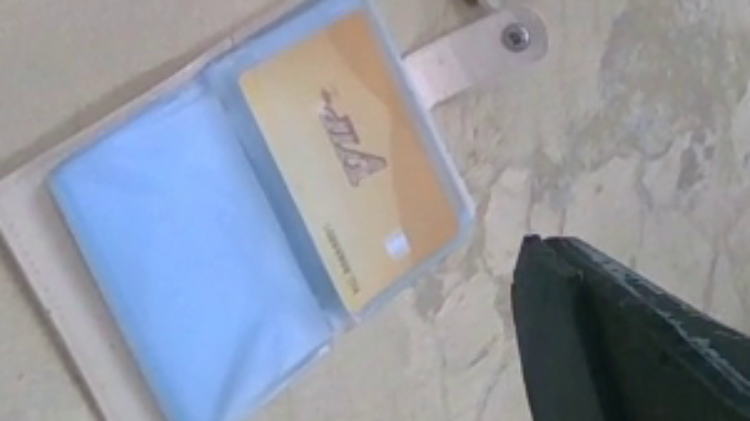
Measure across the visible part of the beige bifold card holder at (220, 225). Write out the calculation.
Real size ≈ 9.9 cm
Edge pixels: (211, 47), (373, 307)
Size in pixels = √((373 − 211)² + (307 − 47)²) = 306 px
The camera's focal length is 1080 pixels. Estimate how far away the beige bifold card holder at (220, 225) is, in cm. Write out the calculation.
Distance from the camera = focal length × real size / size in pixels = 1080 × 9.9 / 306 = 34.9 cm
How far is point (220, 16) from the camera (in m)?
0.354
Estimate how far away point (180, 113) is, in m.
0.324
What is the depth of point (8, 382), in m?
0.295
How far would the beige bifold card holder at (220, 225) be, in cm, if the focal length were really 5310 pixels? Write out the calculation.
Distance from the camera = focal length × real size / size in pixels = 5310 × 9.9 / 306 = 171.8 cm
